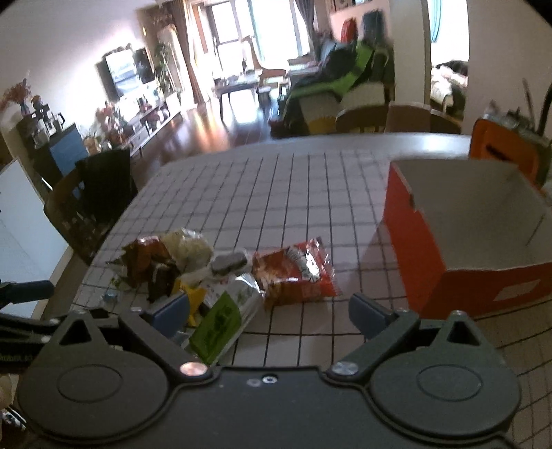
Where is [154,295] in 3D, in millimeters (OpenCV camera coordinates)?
(-169, 88, 335)

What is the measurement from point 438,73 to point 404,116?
3.122m

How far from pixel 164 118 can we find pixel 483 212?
4089 millimetres

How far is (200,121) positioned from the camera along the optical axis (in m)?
3.532

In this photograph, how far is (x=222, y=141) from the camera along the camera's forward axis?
2.781m

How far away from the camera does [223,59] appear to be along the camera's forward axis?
12.506ft

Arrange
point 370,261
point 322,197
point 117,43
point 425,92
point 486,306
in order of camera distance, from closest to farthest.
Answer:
1. point 486,306
2. point 370,261
3. point 322,197
4. point 425,92
5. point 117,43

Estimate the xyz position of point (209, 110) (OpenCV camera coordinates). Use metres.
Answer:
(-1.024, -2.036, 3.827)

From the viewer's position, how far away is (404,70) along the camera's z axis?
1.598 meters

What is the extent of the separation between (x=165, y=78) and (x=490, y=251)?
4.746 meters

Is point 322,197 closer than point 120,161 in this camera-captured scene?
Yes

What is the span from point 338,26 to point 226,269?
411.4cm

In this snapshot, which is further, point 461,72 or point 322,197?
point 461,72

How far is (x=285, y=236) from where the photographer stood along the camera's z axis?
417mm

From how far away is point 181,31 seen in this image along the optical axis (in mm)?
3307

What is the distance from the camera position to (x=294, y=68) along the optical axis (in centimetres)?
347.9

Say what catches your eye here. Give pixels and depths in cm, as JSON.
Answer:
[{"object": "red packet", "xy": [293, 273], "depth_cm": 31.9}, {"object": "box", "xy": [462, 225], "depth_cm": 35.1}]

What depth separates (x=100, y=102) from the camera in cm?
236.2
